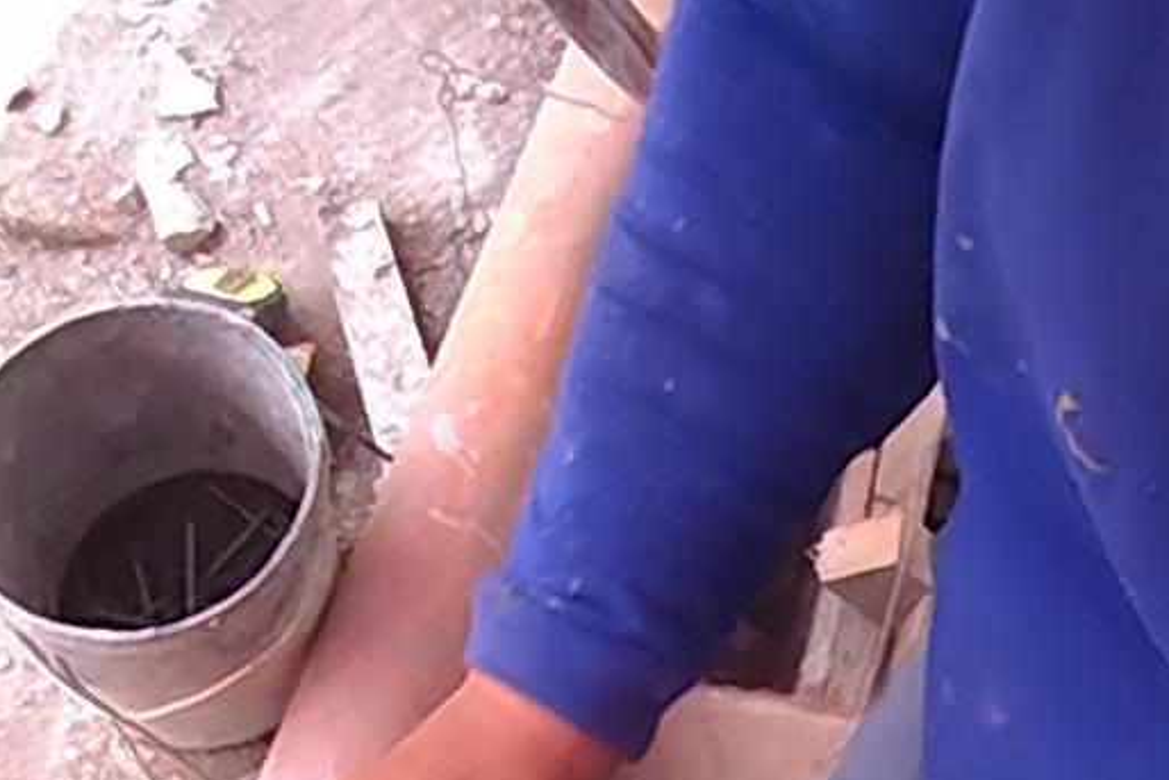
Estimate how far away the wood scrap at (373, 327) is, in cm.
92.5
